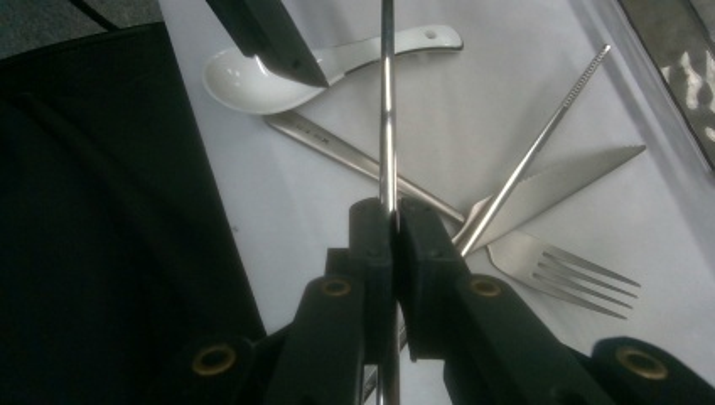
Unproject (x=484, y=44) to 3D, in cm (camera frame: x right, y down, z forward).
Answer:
(7.1, -8.7, 20.2)

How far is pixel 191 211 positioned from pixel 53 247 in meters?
0.08

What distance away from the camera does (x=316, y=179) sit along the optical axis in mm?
186

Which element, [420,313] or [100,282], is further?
[100,282]

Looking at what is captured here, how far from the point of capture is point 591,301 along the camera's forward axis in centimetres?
18.0

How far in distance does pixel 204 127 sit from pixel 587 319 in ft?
0.70

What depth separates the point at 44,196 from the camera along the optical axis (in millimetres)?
223

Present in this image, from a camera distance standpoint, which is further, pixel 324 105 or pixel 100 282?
pixel 100 282

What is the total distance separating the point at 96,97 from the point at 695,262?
39.6cm

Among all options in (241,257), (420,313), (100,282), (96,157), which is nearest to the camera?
(420,313)

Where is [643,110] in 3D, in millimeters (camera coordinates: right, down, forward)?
(156, -50, 198)

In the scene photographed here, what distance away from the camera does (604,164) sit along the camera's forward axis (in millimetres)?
187

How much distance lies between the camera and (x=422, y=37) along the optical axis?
7.44 inches

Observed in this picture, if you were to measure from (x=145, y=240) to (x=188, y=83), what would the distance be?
108 millimetres

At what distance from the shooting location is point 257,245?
17.9 cm

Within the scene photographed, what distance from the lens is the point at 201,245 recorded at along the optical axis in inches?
9.39

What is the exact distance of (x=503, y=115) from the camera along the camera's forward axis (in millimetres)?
195
